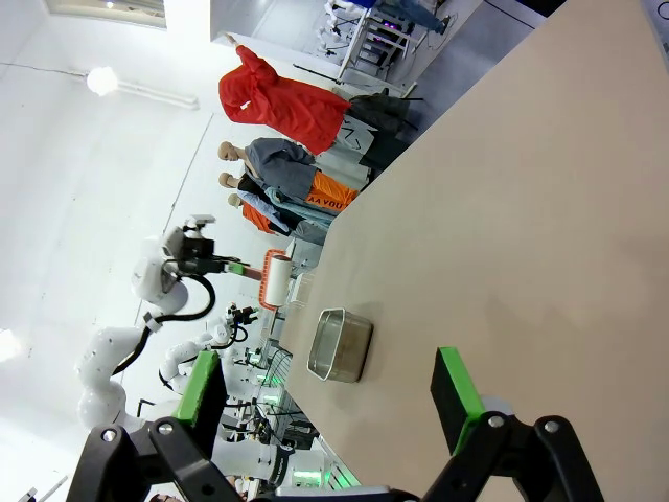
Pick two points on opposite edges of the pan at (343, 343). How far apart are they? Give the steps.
Real size ≈ 11.6 cm
Opposite edges: (331, 380), (349, 311)
Apparent size = sqrt((349 - 331)^2 + (380 - 311)^2) = 71 px
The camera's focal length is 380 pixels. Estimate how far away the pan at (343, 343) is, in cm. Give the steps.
Distance = focal length * real size / apparent size = 380 * 11.6 / 71 = 62.1 cm
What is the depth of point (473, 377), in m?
0.330
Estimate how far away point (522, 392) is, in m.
0.265
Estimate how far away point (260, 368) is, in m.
3.132
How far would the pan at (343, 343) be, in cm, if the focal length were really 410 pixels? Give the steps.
Distance = focal length * real size / apparent size = 410 * 11.6 / 71 = 67.0 cm
